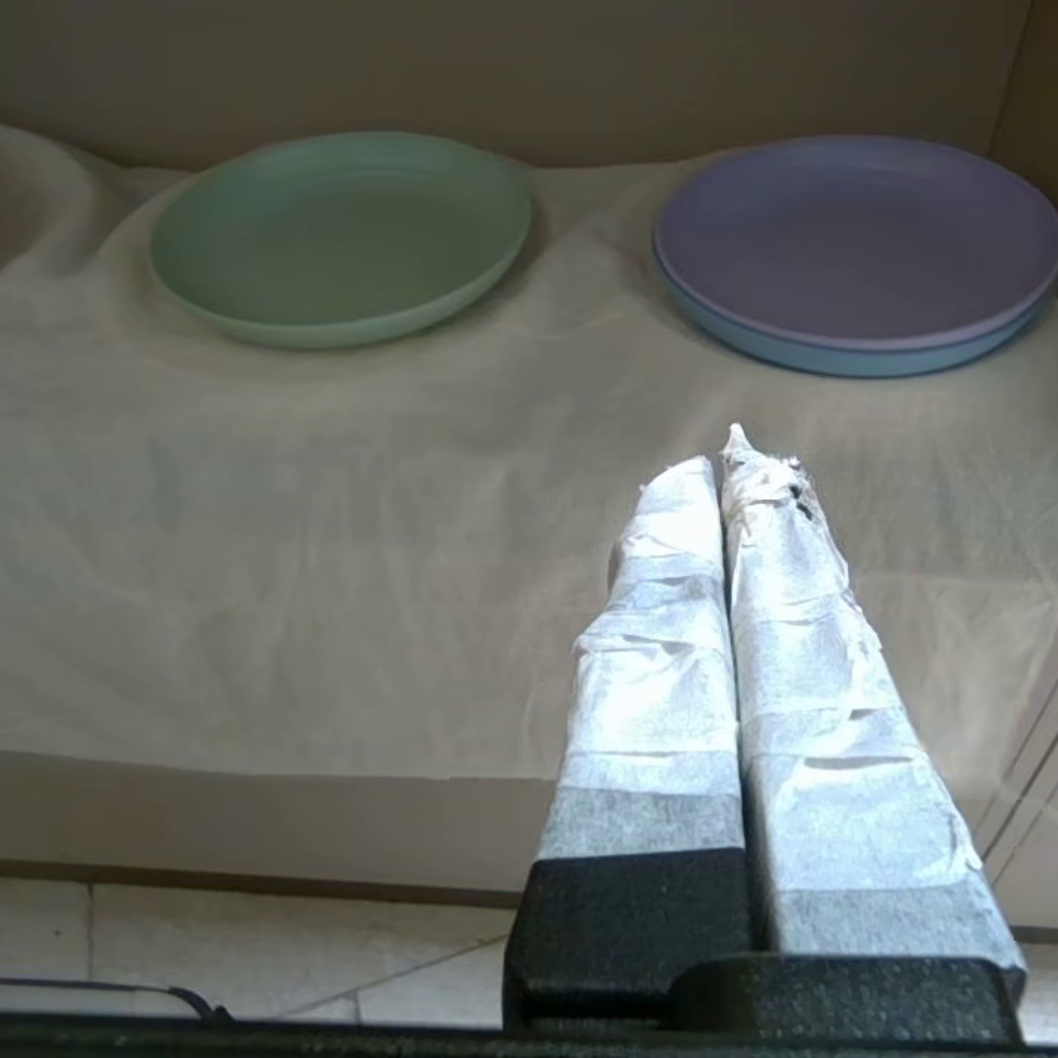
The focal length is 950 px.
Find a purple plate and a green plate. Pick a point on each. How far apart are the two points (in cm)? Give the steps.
Purple plate: pixel (855, 240), depth ≈ 48.9 cm
Green plate: pixel (347, 232), depth ≈ 50.9 cm
Offset across the image ≈ 27.0 cm
Depth offset = 50.9 − 48.9 = 2.0 cm
Straight-line distance = √(offset across the image² + depth offset²) = √(27.0² + 2.0²) = 27.1 cm
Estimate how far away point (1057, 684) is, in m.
0.485
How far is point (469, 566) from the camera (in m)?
0.434
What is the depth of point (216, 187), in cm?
51.3
